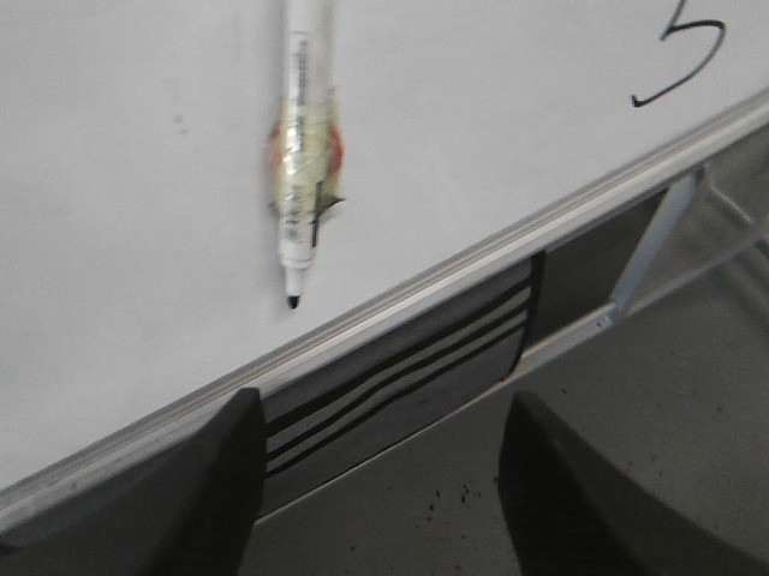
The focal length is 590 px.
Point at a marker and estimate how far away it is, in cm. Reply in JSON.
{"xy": [308, 107], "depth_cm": 22.3}
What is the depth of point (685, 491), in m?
0.987
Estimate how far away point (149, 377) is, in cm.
25.2
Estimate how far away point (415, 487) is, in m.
1.030
